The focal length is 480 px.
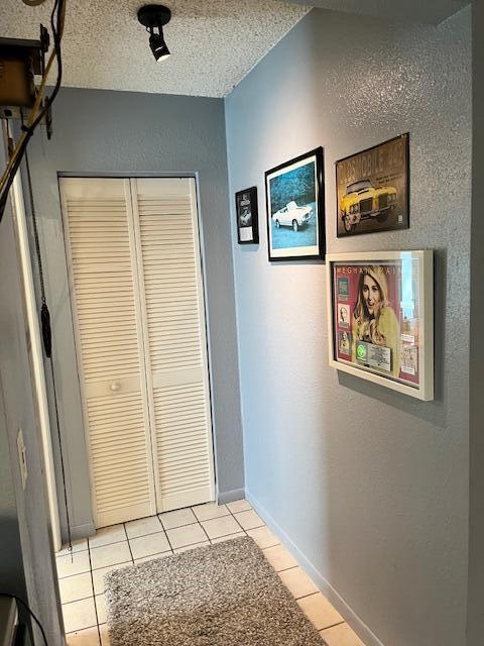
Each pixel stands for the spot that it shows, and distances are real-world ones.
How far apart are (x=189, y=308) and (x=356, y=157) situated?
156 centimetres

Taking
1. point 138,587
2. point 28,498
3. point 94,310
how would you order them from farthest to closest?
point 94,310 > point 138,587 > point 28,498

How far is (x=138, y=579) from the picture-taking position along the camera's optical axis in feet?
7.87

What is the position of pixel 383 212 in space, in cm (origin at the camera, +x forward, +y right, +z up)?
(157, 46, 36)

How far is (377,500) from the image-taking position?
1.77 meters

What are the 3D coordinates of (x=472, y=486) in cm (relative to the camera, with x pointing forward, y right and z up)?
(133, 64, -45)

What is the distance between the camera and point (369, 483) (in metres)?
1.80

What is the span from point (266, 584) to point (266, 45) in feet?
8.26

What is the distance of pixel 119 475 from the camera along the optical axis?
2936 millimetres

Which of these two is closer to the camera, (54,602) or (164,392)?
(54,602)

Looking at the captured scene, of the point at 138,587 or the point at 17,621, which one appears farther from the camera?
the point at 138,587

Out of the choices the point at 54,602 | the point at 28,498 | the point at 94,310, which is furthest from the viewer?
the point at 94,310

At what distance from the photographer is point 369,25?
5.17ft

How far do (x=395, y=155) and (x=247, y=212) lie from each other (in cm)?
124

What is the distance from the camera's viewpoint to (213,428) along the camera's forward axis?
310cm

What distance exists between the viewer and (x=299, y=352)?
89.0 inches

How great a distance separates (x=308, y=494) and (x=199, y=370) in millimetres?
1067

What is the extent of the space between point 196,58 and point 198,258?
1.10 meters

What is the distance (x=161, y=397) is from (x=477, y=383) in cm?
204

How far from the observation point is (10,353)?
1.28 metres

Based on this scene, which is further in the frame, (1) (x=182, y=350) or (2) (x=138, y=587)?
(1) (x=182, y=350)

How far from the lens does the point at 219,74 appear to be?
8.13ft

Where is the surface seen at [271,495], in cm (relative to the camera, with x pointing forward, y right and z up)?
(277, 17, -99)
